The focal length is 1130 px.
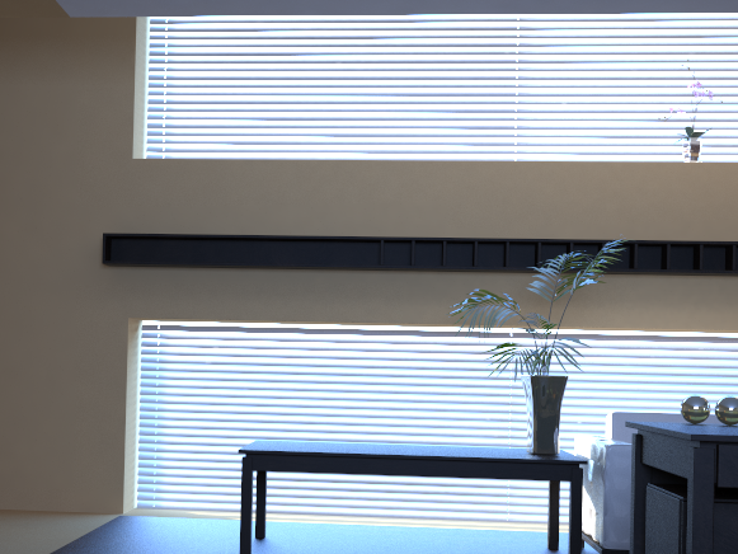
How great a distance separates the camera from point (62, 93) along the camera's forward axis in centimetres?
806

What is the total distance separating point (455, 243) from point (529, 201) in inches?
23.1

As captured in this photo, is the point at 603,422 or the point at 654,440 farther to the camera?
the point at 603,422

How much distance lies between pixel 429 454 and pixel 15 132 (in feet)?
13.0

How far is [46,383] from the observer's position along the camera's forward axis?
310 inches

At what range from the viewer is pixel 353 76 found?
8404mm

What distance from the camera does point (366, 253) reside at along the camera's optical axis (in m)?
7.91

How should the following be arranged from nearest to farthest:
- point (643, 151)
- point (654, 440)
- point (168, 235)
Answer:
point (654, 440) → point (168, 235) → point (643, 151)

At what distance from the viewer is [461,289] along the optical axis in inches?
311

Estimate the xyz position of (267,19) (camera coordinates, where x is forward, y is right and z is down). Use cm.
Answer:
(845, -76, -190)

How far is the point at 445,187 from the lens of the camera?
26.1 ft

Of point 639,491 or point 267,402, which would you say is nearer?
point 639,491

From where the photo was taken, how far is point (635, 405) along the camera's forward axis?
8.18m

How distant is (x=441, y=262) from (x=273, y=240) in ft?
3.86

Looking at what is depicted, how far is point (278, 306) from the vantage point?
7913 millimetres

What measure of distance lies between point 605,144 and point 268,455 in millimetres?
3656

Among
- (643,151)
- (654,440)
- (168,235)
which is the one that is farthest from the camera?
(643,151)

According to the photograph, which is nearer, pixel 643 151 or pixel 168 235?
pixel 168 235

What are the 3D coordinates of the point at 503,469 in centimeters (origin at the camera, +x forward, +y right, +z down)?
(617, 73, 105)

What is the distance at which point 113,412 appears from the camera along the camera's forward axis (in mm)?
7861

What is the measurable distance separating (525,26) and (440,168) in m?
1.31

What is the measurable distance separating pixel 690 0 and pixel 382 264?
2.61 meters

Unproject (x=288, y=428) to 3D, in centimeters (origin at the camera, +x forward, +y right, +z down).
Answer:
(819, -59, 111)
